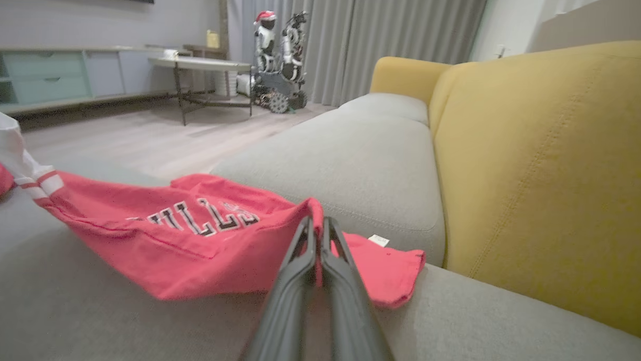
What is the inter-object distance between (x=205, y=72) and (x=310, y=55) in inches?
52.81

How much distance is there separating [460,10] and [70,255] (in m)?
3.668

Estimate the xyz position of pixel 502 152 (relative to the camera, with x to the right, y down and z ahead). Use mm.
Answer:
(279, -43, 402)

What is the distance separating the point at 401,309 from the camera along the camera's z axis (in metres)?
0.258

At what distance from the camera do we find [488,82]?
658mm

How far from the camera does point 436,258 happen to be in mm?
502

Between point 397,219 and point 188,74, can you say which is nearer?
point 397,219

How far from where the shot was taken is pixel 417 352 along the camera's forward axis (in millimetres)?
215

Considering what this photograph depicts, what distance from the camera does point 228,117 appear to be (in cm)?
242.3

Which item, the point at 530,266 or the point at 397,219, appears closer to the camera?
the point at 530,266

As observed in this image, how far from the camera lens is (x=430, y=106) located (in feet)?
7.305

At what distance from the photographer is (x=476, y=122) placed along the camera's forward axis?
2.001 feet

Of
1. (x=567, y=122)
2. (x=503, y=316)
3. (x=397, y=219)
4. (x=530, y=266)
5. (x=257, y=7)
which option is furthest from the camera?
(x=257, y=7)

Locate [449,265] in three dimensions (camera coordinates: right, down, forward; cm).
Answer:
(25.1, 16.4, 49.3)

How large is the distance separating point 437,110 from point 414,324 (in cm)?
144.0

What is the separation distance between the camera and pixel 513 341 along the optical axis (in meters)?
0.243

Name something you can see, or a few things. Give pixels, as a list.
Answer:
- shirt (190, 244)

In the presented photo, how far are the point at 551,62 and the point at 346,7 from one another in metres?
3.411
